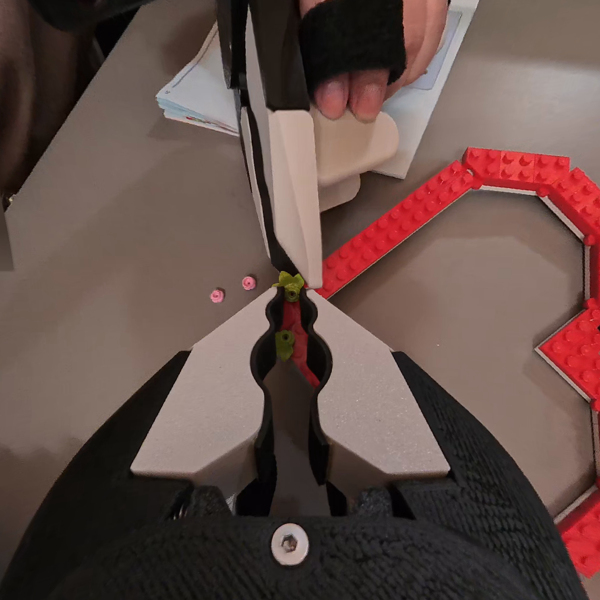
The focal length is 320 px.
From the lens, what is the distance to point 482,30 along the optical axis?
21.5cm

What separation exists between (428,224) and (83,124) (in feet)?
0.832

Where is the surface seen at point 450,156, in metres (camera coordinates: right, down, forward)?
(0.086, -0.081, 0.193)

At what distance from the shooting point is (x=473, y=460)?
0.213 ft

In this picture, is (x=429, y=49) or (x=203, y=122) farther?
(x=203, y=122)

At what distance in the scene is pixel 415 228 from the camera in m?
0.171

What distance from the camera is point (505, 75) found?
7.99 inches

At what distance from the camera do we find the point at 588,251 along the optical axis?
165 mm

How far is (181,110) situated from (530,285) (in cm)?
23.4

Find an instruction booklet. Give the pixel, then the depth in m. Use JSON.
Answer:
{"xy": [199, 100], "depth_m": 0.224}

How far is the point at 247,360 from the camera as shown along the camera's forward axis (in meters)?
0.091

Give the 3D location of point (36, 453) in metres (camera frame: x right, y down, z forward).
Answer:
(-0.152, 0.089, 0.177)

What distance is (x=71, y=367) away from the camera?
190 millimetres

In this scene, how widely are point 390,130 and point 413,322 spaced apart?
0.090 m

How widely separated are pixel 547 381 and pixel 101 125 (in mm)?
320

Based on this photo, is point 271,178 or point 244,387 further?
point 271,178

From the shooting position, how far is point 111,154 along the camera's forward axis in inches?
9.15

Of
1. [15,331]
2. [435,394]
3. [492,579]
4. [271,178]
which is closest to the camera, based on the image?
[492,579]
